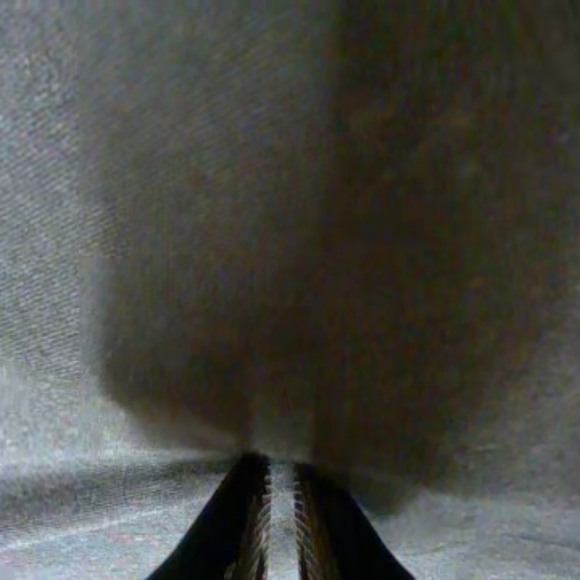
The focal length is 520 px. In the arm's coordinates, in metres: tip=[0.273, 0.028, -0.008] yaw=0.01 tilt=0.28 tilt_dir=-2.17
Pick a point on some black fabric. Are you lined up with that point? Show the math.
Black fabric: at (12, 242)
Where the gripper would land: (281, 469)
Offset right in the picture ≈ -0.041 m
Offset up in the picture ≈ 0.044 m
Picture right, in the arm's axes = (cos(yaw), sin(yaw)) = (cos(0.01), sin(0.01)) = (1.000, 0.010)
Picture up, in the arm's axes = (-sin(yaw), cos(yaw)) = (-0.010, 1.000)
Move = offset right * picture right + offset up * picture up = -0.041 * (1.000, 0.010) + 0.044 * (-0.010, 1.000) = (-0.041, 0.044) m
Goal = tip + move = (0.273, 0.028) + (-0.041, 0.044) = (0.232, 0.072) m
Distance to move = sqrt((-0.041)^2 + 0.044^2) = 0.060 m
Lined up (within 0.02 m)? 0.060 >= 0.02, so no
